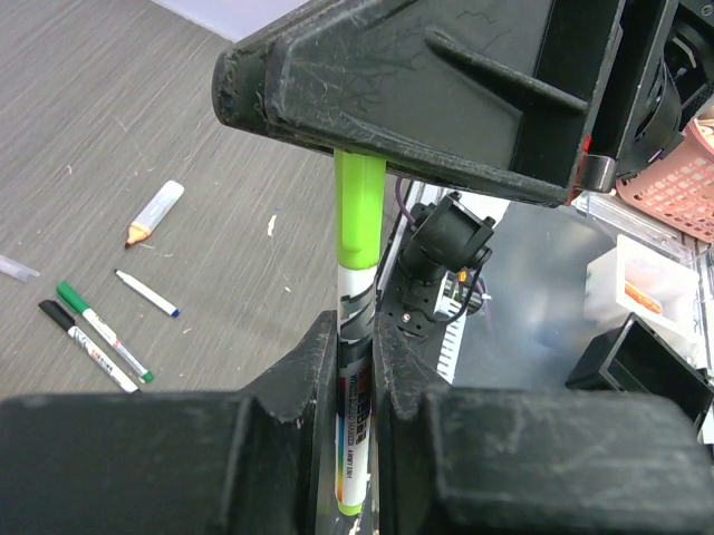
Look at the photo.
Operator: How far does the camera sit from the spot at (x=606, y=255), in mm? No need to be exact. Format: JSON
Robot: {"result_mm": 662}
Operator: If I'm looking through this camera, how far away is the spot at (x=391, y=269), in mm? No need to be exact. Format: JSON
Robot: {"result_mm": 587}
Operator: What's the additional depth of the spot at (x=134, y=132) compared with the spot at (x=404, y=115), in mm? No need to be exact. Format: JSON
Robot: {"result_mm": 490}
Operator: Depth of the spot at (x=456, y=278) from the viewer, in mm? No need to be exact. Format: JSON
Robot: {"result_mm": 611}
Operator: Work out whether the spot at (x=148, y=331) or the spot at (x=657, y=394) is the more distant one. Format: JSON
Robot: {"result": "spot at (x=657, y=394)"}
